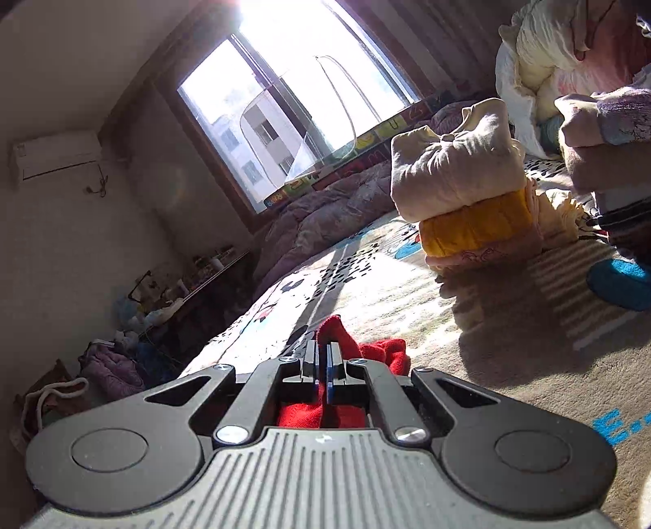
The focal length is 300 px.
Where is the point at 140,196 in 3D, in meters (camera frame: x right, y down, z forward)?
(-1.582, -0.685, 2.259)

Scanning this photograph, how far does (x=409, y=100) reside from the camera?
1.539m

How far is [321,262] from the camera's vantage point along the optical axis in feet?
4.162

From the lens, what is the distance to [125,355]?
123.5 cm

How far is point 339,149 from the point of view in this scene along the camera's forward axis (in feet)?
5.549

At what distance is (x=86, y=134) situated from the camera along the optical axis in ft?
5.874

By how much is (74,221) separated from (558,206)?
2.520 m

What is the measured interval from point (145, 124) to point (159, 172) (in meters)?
0.465

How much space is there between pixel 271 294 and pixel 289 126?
1187 millimetres

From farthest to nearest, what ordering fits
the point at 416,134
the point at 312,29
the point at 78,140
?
the point at 78,140 > the point at 312,29 > the point at 416,134

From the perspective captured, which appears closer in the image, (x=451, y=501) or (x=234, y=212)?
(x=451, y=501)

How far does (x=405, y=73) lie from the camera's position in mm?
1439

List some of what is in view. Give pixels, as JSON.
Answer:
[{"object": "sweater", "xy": [346, 346]}, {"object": "air conditioner", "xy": [55, 156]}, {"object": "bright window", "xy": [284, 114]}]

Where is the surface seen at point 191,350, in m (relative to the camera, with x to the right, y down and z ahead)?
(-0.754, 0.443, 1.608)

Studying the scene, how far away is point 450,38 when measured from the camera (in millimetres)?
1204

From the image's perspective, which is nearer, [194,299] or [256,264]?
[194,299]

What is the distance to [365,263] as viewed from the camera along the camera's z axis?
85.2 cm

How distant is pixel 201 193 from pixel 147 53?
49.25 inches
